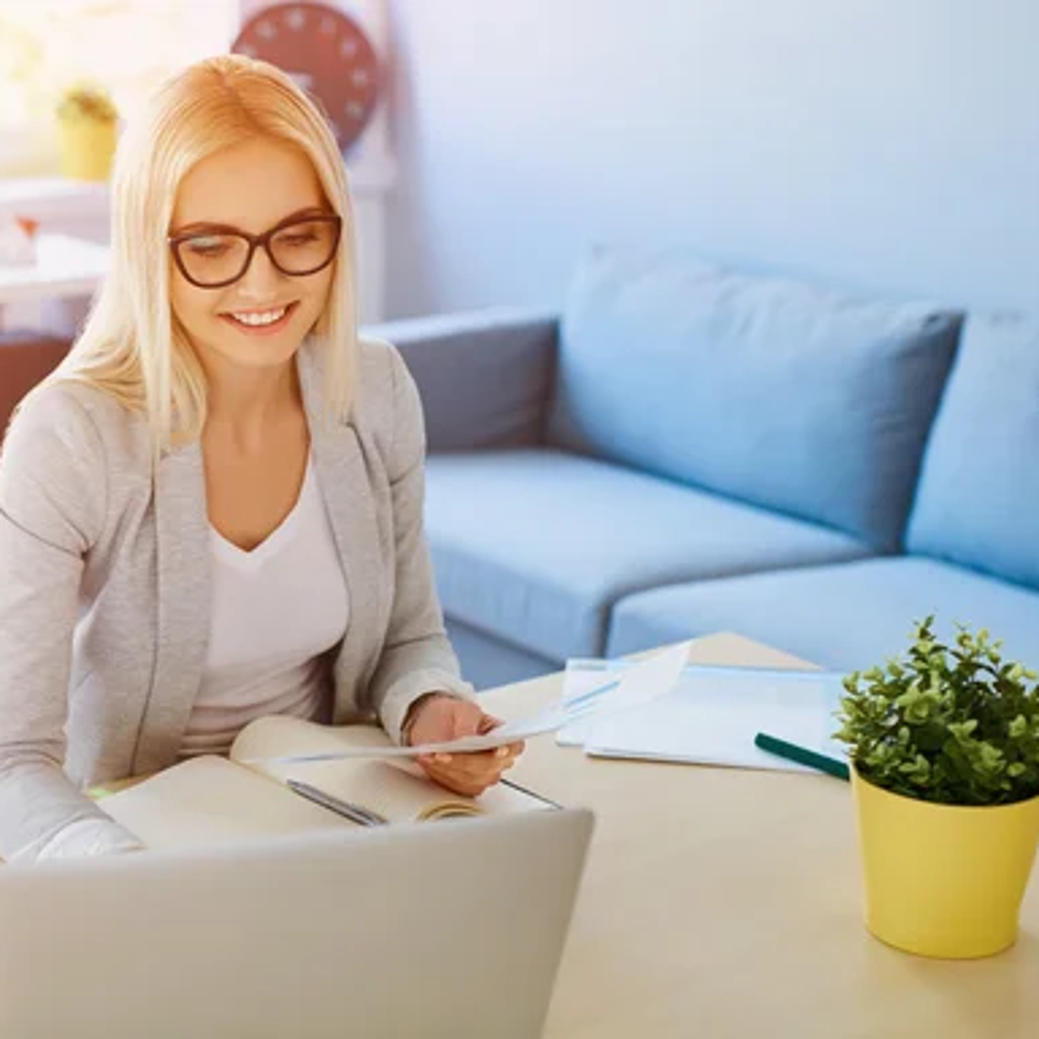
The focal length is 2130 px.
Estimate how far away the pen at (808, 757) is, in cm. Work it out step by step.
Edge pixels: (754, 738), (850, 773)
Real span across the view ≈ 8.6 cm
Span in pixels = √((850 - 754)² + (773 - 738)²) = 102 px
Distance from the camera = focal length · real span / span in pixels = 2130 · 8.6 / 102 = 179.6 cm
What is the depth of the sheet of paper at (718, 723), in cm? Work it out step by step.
Edge pixels: (557, 734), (842, 746)
Real span across the view ≈ 25.2 cm
Span in pixels = √((842 - 557)² + (746 - 734)²) = 285 px
Distance from the camera = focal length · real span / span in pixels = 2130 · 25.2 / 285 = 188.3 cm
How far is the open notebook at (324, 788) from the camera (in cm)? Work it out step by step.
Edge pixels: (122, 825), (514, 785)
Real span across the view ≈ 30.3 cm
Span in pixels = √((514 - 122)² + (825 - 785)²) = 394 px
Distance from the camera = focal length · real span / span in pixels = 2130 · 30.3 / 394 = 163.8 cm
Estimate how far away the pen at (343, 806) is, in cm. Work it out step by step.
Edge pixels: (286, 782), (383, 825)
Real span across the view ≈ 8.0 cm
Span in pixels = √((383 - 286)² + (825 - 782)²) = 106 px
Distance from the camera = focal length · real span / span in pixels = 2130 · 8.0 / 106 = 160.8 cm
